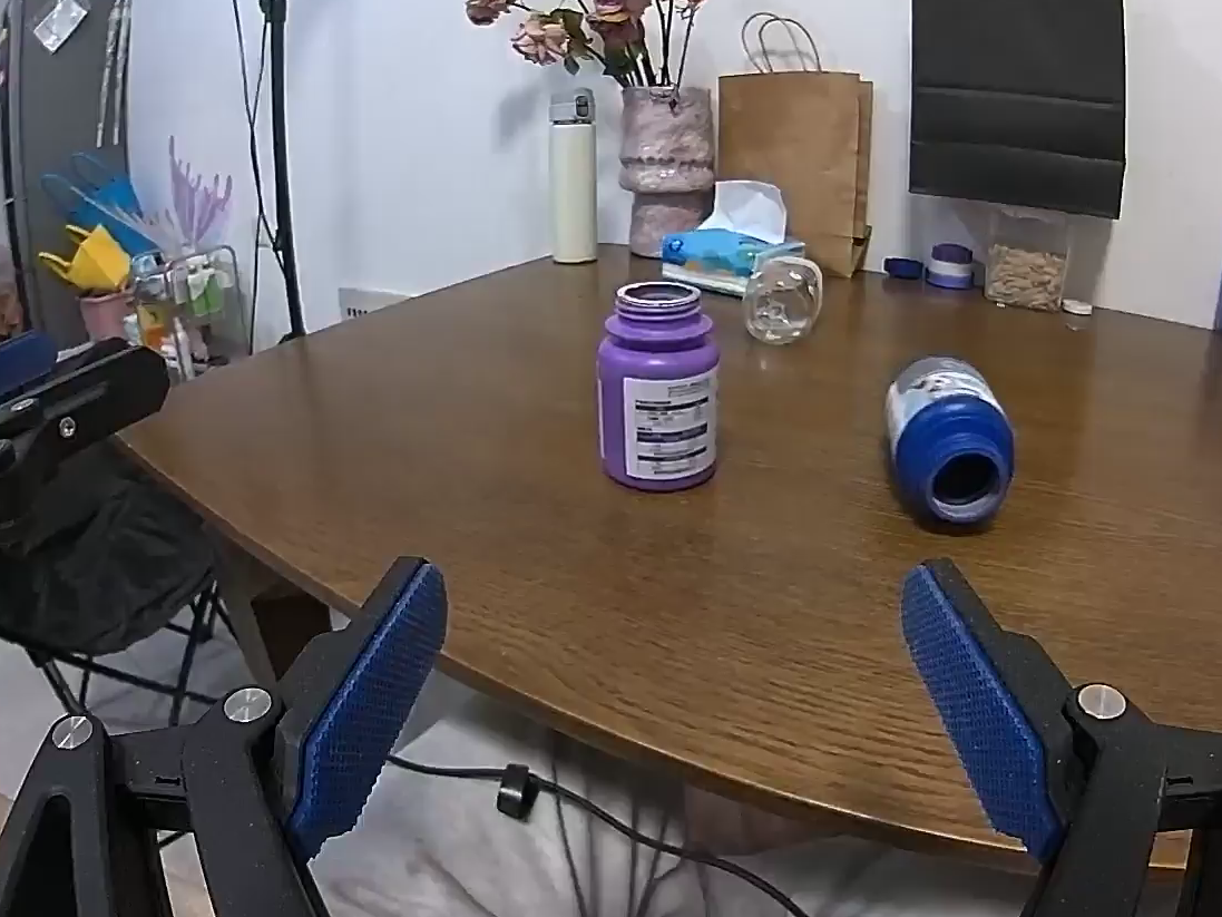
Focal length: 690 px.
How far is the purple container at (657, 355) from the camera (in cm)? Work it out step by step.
Physical span ≈ 5.9 cm
Edge pixels: (598, 386), (716, 386)
Apparent span = 716 − 598 = 118 px
Depth = focal length × physical span / apparent span = 690 × 5.9 / 118 = 34.5 cm
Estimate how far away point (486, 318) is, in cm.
66.1
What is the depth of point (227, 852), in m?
0.04
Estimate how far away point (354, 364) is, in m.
0.54
